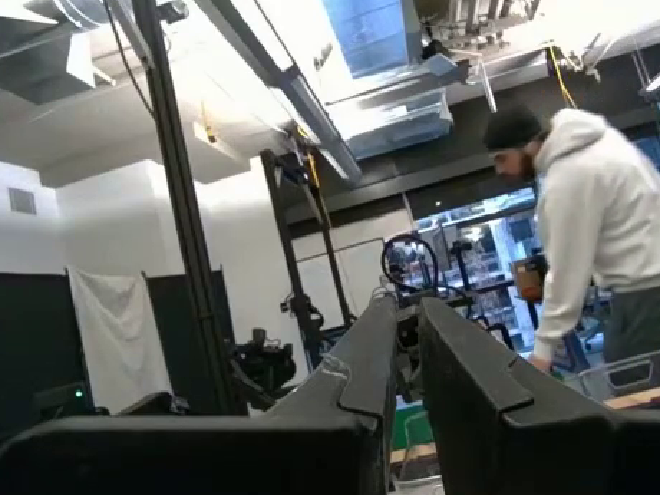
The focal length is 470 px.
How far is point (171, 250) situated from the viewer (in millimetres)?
3438

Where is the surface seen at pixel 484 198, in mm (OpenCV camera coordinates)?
(1449, -457, 4265)

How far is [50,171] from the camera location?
3.732 m

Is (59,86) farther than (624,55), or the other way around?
(624,55)

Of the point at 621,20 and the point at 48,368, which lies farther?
the point at 621,20

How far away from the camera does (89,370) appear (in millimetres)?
2277

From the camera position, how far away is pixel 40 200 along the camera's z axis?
3688 millimetres

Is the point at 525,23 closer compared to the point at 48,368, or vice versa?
the point at 48,368

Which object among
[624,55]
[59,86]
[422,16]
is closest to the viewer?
[59,86]

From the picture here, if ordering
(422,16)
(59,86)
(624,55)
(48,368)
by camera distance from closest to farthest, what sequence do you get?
(48,368), (59,86), (422,16), (624,55)

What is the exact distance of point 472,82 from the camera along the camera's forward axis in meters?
3.982

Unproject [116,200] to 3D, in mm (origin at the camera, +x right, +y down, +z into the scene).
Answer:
(-1580, -354, 3619)

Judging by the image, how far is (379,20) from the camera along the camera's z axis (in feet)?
9.891

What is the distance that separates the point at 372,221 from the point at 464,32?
183.7cm

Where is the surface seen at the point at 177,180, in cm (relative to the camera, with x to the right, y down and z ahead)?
(-22.7, -10.1, 72.0)

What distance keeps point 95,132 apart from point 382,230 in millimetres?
2471

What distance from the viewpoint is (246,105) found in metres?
3.464

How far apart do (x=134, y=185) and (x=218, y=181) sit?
2.161 ft

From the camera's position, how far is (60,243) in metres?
3.685

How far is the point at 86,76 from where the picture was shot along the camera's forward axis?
100.51 inches

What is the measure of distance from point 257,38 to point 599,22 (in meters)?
2.818

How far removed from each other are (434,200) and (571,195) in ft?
10.501

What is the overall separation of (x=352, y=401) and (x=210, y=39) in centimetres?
308.0
